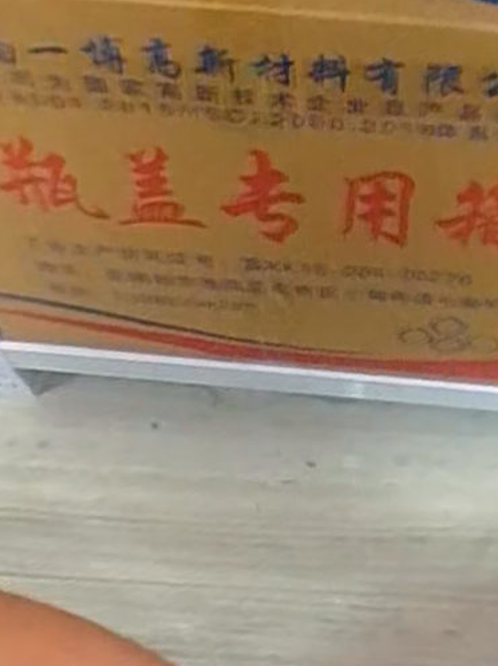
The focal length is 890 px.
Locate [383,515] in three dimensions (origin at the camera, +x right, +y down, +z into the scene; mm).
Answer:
(151, 205, 985)

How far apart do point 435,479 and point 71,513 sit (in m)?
0.415

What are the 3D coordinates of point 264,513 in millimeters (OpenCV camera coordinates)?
(18, 203, 997)

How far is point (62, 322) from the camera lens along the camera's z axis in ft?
2.977

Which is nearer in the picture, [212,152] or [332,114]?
[332,114]

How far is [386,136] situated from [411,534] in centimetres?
53.0

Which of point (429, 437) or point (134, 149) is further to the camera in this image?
point (429, 437)

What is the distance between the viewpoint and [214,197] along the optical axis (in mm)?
678

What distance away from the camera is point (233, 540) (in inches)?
38.81

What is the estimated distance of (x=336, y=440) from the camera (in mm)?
1027

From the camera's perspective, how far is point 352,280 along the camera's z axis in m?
0.748

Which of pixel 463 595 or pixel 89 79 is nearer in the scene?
pixel 89 79

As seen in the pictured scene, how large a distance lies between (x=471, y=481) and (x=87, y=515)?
1.438 ft

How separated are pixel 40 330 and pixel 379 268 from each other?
38.3 cm

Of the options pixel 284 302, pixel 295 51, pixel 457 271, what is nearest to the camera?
pixel 295 51

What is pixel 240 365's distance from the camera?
0.934m

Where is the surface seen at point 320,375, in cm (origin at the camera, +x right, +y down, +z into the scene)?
(7.5, 4.5, 92.4)

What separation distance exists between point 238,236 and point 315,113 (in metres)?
0.161

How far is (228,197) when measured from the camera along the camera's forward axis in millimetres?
673

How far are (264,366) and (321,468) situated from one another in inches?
6.44

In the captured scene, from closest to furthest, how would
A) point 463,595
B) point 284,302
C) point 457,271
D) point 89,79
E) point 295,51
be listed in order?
point 295,51, point 89,79, point 457,271, point 284,302, point 463,595

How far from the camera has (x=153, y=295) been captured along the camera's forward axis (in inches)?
32.42

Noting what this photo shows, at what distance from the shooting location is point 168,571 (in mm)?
976
